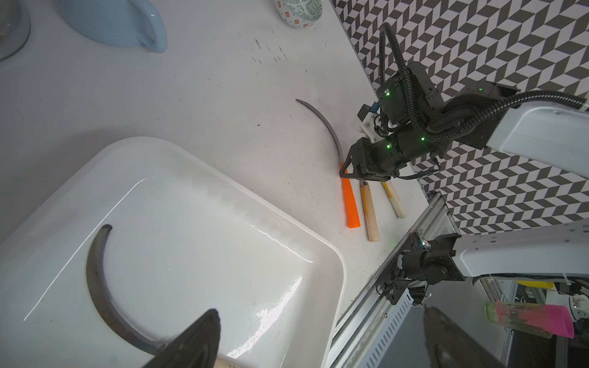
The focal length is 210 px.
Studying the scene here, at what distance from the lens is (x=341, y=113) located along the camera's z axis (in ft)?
1.76

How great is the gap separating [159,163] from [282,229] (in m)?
0.20

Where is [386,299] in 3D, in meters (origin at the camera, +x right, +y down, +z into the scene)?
(0.173, 0.222, 0.481)

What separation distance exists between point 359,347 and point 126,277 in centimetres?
40.9

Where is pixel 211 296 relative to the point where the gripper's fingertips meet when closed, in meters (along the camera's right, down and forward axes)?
(-0.146, 0.085, 0.205)

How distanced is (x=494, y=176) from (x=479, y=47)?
0.31 m

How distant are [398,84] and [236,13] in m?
0.36

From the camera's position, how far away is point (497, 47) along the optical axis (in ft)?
1.44

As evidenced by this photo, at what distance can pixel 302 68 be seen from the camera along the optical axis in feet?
1.63

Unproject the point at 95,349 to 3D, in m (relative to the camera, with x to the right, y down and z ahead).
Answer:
(-0.244, 0.160, 0.233)

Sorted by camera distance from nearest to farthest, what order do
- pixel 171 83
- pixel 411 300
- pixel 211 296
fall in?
1. pixel 211 296
2. pixel 171 83
3. pixel 411 300

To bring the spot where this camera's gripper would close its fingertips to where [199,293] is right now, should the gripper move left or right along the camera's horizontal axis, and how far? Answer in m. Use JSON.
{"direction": "left", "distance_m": 0.160}

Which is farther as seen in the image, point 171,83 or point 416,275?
point 416,275

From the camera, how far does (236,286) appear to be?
12.65 inches

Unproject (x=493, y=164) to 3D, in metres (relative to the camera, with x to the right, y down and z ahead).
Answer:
(0.491, -0.084, 0.560)

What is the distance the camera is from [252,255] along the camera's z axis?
344 millimetres

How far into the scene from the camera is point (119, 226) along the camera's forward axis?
26.3cm

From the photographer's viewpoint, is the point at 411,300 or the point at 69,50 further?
the point at 411,300

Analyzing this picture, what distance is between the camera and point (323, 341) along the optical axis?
0.30 metres

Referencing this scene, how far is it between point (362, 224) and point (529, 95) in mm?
336

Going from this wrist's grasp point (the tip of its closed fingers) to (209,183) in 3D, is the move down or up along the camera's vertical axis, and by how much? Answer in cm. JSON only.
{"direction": "up", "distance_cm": 6.8}

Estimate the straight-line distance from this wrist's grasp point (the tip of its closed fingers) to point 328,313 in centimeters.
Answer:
26.4

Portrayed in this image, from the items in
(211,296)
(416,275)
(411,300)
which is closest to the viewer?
(211,296)

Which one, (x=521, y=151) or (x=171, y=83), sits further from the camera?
(x=171, y=83)

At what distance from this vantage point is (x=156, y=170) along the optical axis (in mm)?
293

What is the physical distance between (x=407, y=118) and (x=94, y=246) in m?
0.45

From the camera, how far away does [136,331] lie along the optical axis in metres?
0.25
